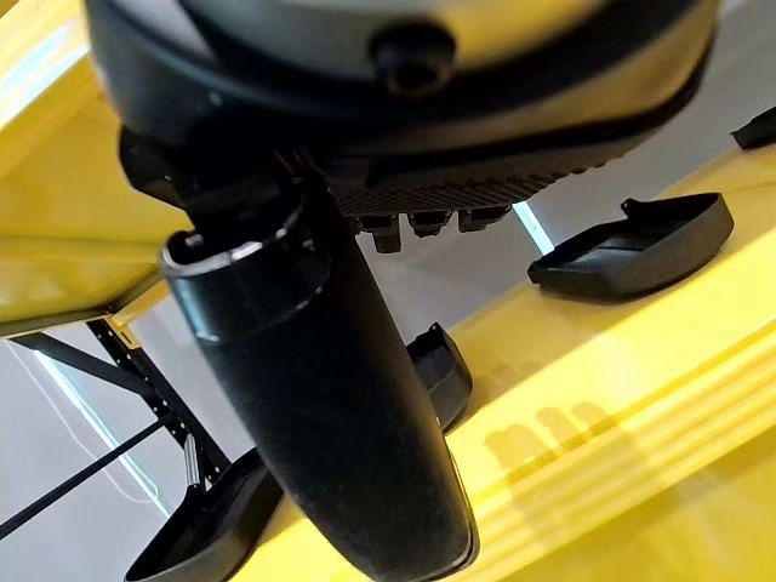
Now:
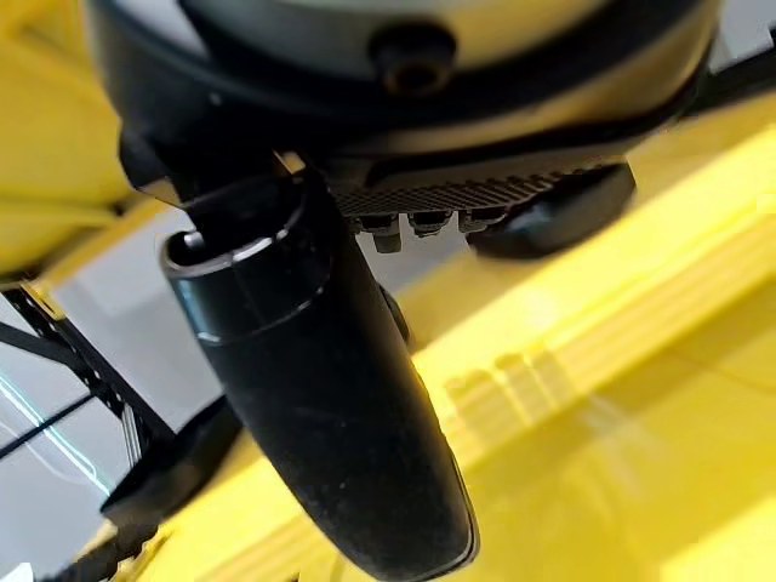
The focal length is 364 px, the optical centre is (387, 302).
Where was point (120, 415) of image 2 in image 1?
[183, 443]
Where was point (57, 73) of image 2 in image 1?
hidden
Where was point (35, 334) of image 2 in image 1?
[113, 363]
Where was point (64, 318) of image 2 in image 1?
[139, 348]
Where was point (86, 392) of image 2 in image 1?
[155, 420]
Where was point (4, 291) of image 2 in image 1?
[88, 322]
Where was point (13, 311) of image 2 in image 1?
[96, 340]
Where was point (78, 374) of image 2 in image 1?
[148, 402]
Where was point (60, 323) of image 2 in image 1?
[135, 353]
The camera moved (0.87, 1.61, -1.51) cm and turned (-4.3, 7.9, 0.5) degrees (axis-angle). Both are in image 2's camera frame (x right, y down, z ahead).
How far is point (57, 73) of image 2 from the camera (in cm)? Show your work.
Match in image 1: hidden, so can't triangulate
Depth ~ 26.0 cm
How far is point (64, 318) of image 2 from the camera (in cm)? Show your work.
Match in image 1: (139, 348)
Lens distortion: small
Corrected for the turn = (139, 348) rotated by (4.3, -7.9, -0.5) degrees = (60, 327)
Shift in y = 327 - 318 = 9 px, too small to triangulate
Depth ~ 63.2 cm
